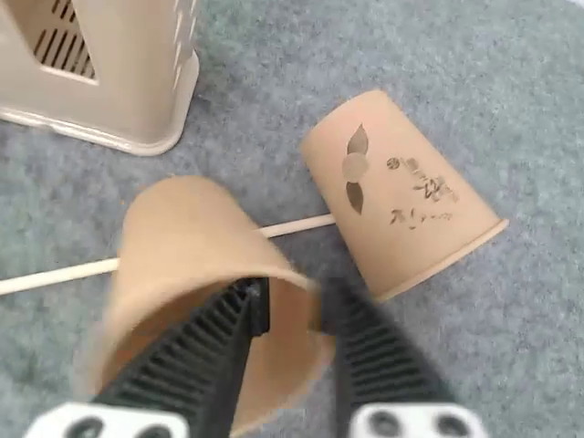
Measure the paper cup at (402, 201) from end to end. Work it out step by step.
Real size ~ 8.4 cm
Opposite edges: (339, 107), (445, 266)
Size in the image = sqrt((445 - 339)**2 + (266 - 107)**2) = 191 px
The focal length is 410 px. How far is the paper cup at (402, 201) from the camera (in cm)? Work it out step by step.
Distance from the camera = focal length * real size / size in the image = 410 * 8.4 / 191 = 18.0 cm
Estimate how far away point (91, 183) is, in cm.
20.2
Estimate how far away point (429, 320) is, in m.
0.23
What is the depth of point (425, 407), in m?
0.08
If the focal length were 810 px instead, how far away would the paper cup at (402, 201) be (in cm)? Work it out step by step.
Distance from the camera = focal length * real size / size in the image = 810 * 8.4 / 191 = 35.6 cm
